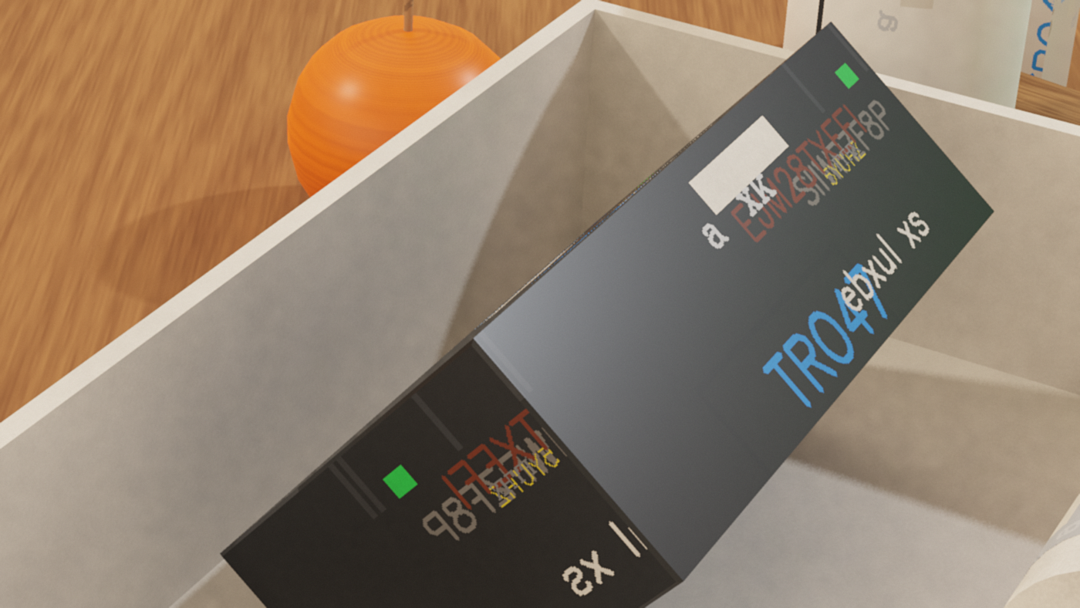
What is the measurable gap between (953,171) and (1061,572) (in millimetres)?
179

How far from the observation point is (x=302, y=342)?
1.906 ft

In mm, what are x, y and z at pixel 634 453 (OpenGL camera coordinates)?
(18, -28, -469)

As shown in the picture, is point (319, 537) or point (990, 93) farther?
point (990, 93)

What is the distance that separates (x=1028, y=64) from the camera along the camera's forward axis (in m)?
0.787

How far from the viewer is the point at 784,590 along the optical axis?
0.576 metres

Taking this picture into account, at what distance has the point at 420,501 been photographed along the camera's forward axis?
48.2 centimetres

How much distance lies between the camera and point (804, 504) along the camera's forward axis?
23.87 inches

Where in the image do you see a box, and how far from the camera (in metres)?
(639, 368), 0.483 metres

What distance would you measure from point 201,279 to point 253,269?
0.014 m

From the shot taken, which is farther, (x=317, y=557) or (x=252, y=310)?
(x=252, y=310)

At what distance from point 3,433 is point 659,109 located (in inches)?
9.72

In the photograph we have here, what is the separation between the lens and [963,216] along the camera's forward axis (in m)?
0.580

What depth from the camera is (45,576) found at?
1.676ft

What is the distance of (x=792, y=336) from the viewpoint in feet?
1.698

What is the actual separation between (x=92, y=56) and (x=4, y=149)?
68mm

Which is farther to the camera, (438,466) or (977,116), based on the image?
(977,116)

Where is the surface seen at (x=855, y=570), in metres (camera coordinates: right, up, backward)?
(0.073, -0.062, -0.584)
